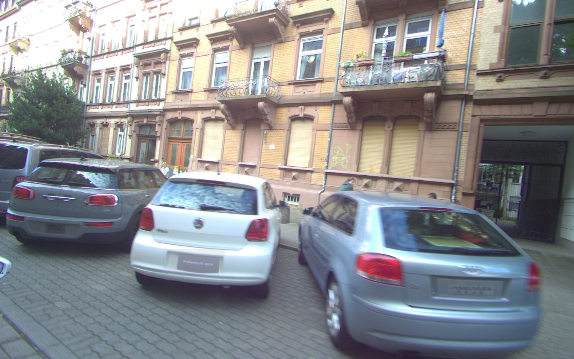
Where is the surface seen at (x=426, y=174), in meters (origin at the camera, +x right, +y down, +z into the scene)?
(4.77, -0.44, 10.22)

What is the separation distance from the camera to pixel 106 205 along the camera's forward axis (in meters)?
4.27

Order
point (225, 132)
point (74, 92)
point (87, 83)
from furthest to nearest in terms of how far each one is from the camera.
point (87, 83) > point (74, 92) > point (225, 132)

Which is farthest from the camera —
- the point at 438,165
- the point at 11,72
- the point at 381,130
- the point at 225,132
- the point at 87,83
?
the point at 11,72

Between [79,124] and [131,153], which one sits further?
[79,124]

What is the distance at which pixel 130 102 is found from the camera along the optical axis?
19700mm

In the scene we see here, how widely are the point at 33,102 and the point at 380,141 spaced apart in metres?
22.7

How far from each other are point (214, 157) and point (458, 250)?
579 inches

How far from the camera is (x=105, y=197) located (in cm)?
441

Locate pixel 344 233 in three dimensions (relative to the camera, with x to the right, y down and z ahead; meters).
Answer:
(0.59, 0.46, 3.10)

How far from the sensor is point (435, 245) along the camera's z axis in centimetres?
253

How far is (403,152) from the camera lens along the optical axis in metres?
10.8

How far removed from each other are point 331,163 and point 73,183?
8.93 m

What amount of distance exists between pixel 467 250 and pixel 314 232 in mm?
2011

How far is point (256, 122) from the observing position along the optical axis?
14544 mm

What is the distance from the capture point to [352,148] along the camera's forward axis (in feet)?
38.1

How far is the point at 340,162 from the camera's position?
38.9ft

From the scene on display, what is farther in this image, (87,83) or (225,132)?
(87,83)

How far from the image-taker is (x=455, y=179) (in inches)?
387

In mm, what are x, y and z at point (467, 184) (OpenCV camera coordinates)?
(5868, -89, 9674)

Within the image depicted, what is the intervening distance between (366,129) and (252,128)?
19.0ft

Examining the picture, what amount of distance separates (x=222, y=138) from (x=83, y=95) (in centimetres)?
1552

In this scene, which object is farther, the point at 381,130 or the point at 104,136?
the point at 104,136
